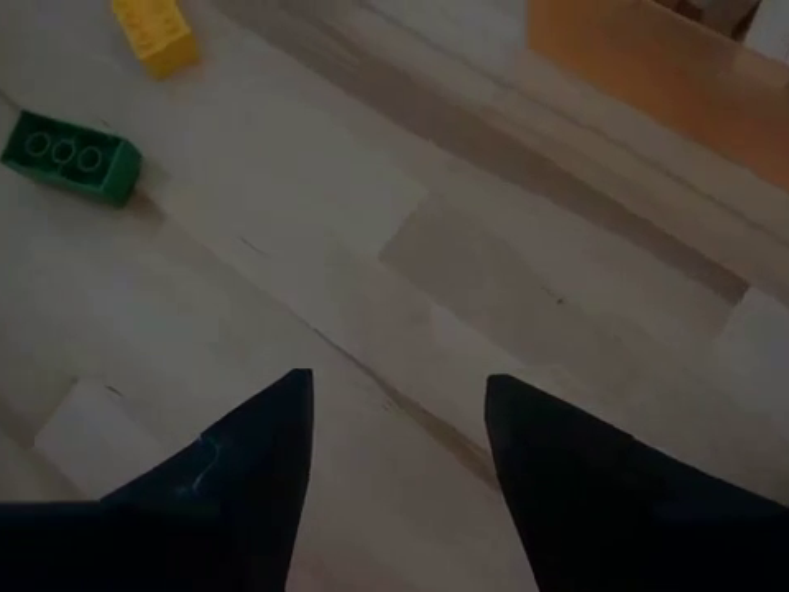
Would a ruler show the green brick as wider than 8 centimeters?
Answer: No.
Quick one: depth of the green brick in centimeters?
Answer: 27.1 centimeters.
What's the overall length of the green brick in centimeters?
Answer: I'd put the green brick at 7.1 centimeters.
